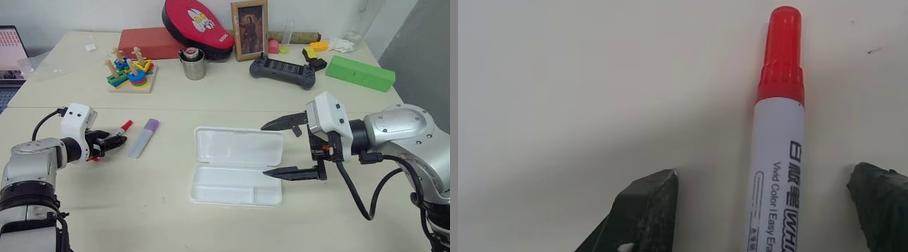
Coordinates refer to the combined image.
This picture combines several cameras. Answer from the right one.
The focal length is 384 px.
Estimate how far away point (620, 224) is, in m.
0.073
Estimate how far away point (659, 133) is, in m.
0.117
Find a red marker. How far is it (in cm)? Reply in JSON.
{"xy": [770, 233], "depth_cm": 9.0}
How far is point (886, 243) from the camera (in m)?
0.086
